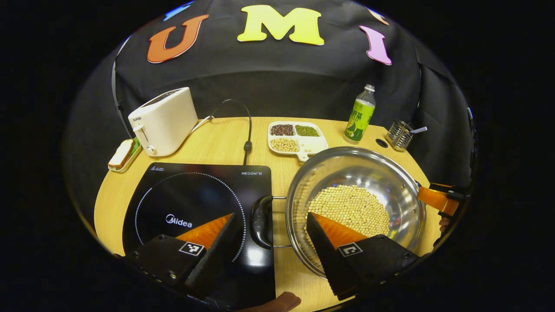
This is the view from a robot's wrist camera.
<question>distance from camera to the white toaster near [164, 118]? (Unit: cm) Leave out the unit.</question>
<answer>24.0</answer>
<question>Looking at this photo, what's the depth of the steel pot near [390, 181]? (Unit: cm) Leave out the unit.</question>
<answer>20.3</answer>
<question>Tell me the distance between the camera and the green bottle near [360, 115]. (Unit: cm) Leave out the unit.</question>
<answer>30.4</answer>
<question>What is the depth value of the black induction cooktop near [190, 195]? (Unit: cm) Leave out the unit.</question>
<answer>17.8</answer>
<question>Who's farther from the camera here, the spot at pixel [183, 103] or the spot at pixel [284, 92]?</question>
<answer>spot at pixel [284, 92]</answer>
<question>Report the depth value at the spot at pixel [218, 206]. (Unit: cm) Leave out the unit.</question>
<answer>17.2</answer>
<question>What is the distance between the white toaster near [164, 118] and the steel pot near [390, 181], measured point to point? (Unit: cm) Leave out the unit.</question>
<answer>52.0</answer>
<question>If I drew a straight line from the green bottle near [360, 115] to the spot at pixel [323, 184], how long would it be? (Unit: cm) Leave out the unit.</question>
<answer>24.6</answer>
